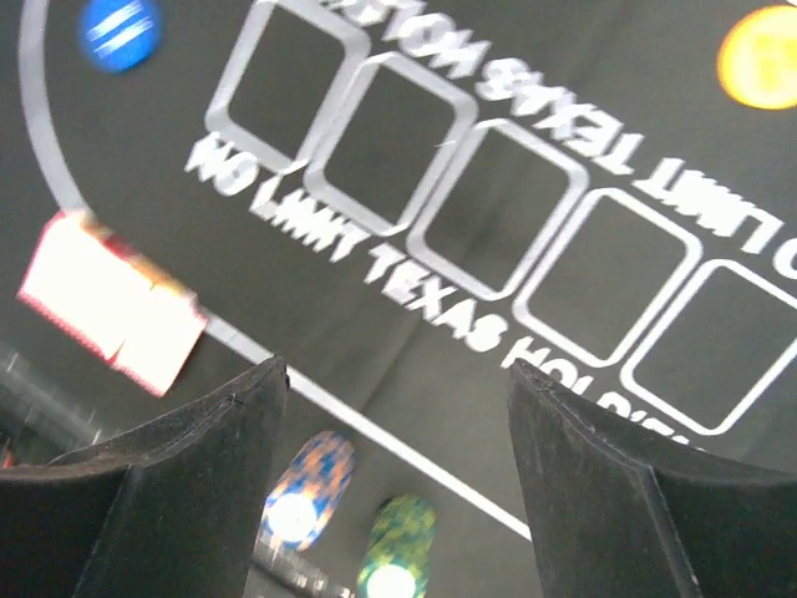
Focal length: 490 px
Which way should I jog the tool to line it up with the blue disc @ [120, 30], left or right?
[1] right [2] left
2
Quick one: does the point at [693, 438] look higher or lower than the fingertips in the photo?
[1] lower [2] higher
1
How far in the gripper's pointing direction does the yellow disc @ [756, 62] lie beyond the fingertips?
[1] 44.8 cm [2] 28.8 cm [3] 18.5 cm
3
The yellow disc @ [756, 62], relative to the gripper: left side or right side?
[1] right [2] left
1
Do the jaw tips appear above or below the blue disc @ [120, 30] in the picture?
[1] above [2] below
2
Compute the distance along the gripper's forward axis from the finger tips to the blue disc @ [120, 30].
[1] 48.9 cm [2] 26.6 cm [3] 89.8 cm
2
